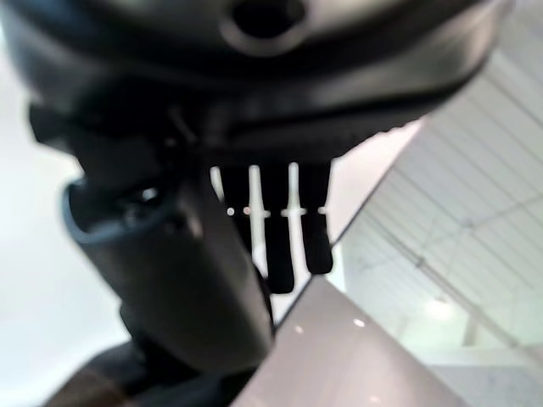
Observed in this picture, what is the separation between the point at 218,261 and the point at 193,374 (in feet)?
0.181

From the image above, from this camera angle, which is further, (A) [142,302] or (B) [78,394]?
(B) [78,394]

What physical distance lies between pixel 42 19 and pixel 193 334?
0.076 m

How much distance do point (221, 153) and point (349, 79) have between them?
0.033 metres

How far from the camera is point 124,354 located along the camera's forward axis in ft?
0.308

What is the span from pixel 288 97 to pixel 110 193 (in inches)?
1.86

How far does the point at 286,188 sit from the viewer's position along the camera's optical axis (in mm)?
118

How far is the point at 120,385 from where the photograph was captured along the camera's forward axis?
89 millimetres

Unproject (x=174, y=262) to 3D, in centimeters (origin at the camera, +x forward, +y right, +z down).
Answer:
(6.2, -2.4, 1.2)

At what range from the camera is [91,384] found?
0.295ft

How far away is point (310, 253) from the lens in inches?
5.25

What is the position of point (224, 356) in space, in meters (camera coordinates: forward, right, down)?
(0.079, -0.015, 0.045)

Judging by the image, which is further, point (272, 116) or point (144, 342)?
point (144, 342)

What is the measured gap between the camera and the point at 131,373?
0.090 m

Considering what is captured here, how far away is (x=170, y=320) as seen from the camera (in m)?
0.070

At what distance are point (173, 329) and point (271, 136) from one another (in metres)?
0.058

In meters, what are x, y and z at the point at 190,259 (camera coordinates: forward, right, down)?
(0.062, -0.020, 0.012)

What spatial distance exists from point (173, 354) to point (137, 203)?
0.049m

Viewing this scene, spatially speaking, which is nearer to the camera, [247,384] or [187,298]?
[187,298]

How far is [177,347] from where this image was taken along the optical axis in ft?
0.242

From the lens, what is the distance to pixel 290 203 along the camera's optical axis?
0.410 ft
